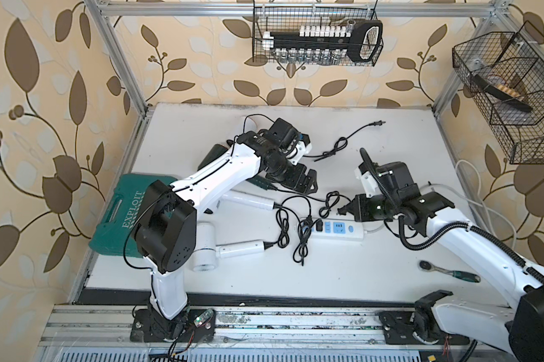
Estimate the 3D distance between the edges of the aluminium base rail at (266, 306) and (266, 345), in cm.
8.2
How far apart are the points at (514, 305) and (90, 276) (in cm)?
94.0
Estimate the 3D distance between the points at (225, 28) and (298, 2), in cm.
24.9
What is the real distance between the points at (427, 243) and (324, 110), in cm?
75.5
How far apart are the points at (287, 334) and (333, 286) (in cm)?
16.2
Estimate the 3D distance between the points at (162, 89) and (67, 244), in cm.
61.8
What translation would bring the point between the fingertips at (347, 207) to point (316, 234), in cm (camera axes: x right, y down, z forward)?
-8.1, 8.4, 2.8
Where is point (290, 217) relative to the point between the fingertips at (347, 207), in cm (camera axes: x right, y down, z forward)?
-14.9, 5.2, 8.6
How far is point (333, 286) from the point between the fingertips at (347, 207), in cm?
20.6
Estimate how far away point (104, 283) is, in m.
0.835
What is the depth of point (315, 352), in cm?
72.0
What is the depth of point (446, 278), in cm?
82.7
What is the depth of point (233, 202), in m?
0.949
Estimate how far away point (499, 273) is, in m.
0.457
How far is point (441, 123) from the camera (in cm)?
123.8
